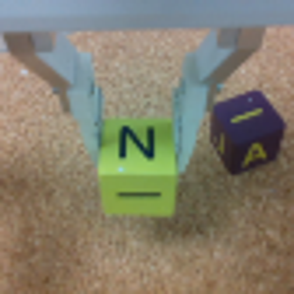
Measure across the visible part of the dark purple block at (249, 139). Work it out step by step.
Actual size ≈ 4.3 cm
Edges: (234, 100), (259, 162)
Size in pixels = √((259 - 234)² + (162 - 100)²) = 67 px
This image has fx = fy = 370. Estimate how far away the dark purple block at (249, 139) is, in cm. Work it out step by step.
Depth = focal length · actual size / size in pixels = 370 · 4.3 / 67 = 23.7 cm
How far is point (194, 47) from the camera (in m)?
0.326
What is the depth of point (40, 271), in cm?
22.1
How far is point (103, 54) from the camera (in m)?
0.330
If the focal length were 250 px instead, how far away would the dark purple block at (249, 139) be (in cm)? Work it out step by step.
Depth = focal length · actual size / size in pixels = 250 · 4.3 / 67 = 16.0 cm
